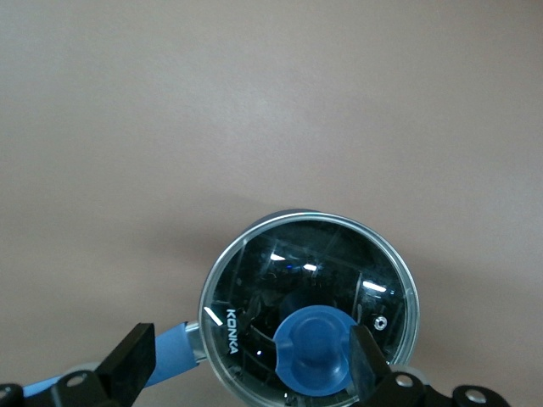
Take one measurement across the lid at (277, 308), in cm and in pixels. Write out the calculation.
True span ≈ 17.7 cm
Endpoints: (200, 308), (417, 308)
Span in pixels = 417 − 200 = 217 px
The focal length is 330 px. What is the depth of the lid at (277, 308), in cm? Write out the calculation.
Depth = focal length × true span / span in pixels = 330 × 17.7 / 217 = 26.9 cm
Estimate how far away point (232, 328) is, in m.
0.251
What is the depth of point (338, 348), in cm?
21.3
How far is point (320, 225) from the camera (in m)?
0.256
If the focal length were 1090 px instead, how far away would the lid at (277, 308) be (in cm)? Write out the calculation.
Depth = focal length × true span / span in pixels = 1090 × 17.7 / 217 = 88.9 cm
